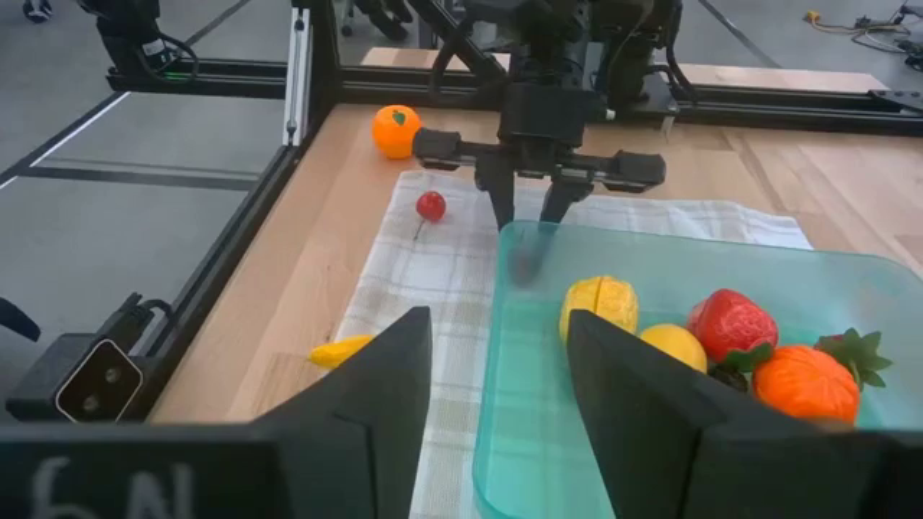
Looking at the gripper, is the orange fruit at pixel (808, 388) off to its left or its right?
The answer is right.
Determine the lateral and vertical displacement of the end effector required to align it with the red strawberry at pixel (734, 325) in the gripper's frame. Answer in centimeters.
Shift 15.2 centimeters right and 7.9 centimeters down.
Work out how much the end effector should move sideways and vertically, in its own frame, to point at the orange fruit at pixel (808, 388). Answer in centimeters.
Move 18.1 centimeters right and 10.2 centimeters down.
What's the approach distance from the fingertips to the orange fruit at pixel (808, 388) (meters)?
About 0.117 meters, forward only.
